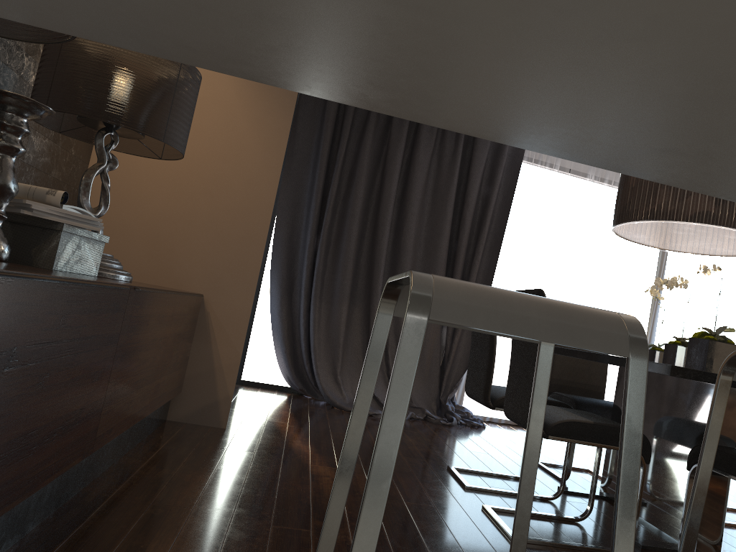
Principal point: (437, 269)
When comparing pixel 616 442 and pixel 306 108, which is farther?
pixel 306 108

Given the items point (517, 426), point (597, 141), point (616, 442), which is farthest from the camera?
point (517, 426)

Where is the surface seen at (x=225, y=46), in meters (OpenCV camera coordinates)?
(-0.21, -0.22, 0.62)

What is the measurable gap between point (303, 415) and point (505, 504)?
1.82m

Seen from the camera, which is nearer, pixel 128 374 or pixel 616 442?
pixel 128 374

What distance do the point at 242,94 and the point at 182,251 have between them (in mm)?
931

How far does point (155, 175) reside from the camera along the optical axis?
134 inches

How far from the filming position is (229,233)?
11.4 ft

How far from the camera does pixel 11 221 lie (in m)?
2.07

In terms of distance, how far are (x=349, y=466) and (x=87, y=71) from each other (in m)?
2.00

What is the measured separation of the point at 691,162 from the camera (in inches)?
27.7

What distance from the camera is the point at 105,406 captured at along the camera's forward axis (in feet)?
6.57

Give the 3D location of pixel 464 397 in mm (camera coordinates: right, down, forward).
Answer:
(242, 1151, 5680)

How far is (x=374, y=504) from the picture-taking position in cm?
78

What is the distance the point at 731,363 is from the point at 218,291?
9.22 feet

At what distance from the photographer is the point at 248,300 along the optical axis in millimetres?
3467

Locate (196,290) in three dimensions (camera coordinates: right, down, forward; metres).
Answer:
(-1.30, 0.11, 3.41)

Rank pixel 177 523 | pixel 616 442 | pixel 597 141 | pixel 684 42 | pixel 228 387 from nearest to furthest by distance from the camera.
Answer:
pixel 684 42 < pixel 597 141 < pixel 177 523 < pixel 616 442 < pixel 228 387

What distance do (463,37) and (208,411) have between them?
3280 millimetres

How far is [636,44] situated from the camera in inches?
18.6

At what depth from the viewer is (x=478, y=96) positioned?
0.63 meters

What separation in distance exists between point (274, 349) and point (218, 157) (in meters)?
2.23
